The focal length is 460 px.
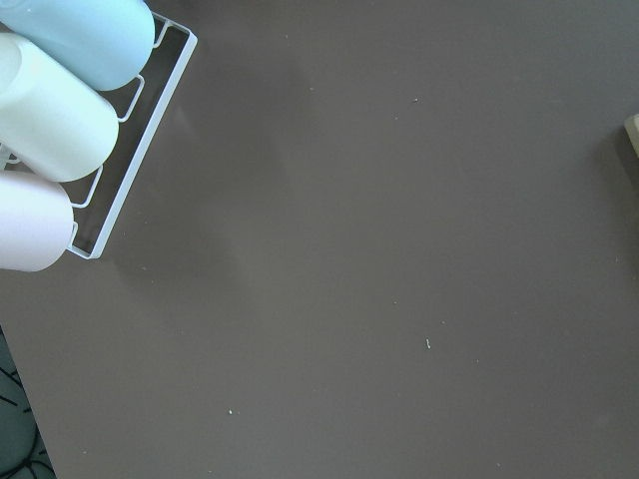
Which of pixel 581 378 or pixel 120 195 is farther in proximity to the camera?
pixel 120 195

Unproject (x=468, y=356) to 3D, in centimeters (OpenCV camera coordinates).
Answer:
(12.5, 9.6, 39.1)

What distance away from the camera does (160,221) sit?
1.407ft

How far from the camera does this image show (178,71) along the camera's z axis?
42.1 centimetres

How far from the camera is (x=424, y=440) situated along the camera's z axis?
1.299 feet

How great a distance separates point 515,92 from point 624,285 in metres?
0.181

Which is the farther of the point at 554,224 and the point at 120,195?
the point at 120,195

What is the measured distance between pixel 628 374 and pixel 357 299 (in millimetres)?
226

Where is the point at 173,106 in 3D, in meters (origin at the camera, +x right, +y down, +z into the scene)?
(-0.135, -0.125, 0.426)

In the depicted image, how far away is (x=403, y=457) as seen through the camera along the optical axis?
399 mm

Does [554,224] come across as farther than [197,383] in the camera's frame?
No

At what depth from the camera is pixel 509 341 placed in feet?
1.266

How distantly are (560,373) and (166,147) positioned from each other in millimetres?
394

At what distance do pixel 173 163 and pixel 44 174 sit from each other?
0.115 metres

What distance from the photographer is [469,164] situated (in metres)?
0.390

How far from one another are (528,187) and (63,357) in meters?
0.450

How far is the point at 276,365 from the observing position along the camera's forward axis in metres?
0.414

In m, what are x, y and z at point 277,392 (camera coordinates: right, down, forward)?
(-0.038, 0.134, 0.414)

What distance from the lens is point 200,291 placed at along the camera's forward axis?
42.4cm

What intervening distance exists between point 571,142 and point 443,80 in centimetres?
11.6

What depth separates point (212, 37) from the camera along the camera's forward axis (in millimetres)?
421
